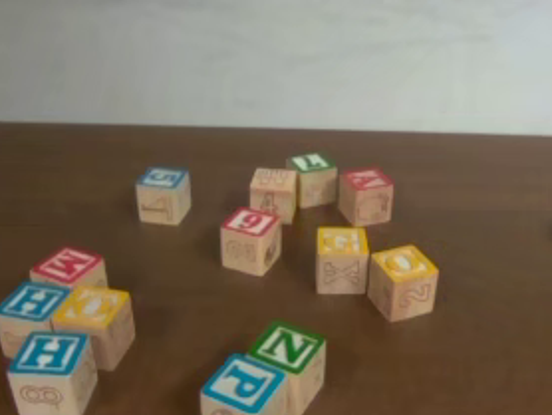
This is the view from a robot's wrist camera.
[request] If the picture were mirrored top-to-bottom, would the yellow-faced cube near (402, 273) then sit nearer the top edge than the blue-faced cube near (52, 374)?
[reply] No.
[request] Does moving the yellow-faced cube near (402, 273) a short way to the left in the image take it farther from the green-and-white-faced small wooden cube near (290, 350)?
[reply] No.
[request] Measuring how far the blue-faced cube near (52, 374) is from the green-and-white-faced small wooden cube near (290, 350), with the tape's end hooked on the green-and-white-faced small wooden cube near (290, 350), which way does the tape run across the photo: left or right?
[reply] Left.
[request] If a tool must reach the yellow-faced cube near (402, 273) from the side not facing the blue-faced cube near (52, 374), is that left or right, from the camera's view?
[reply] Right.
[request] If you index the photo as a matrix with rows counted from the top, does the blue-faced cube near (52, 374) sit in a later row than the yellow-faced cube near (402, 273)?
[reply] Yes.
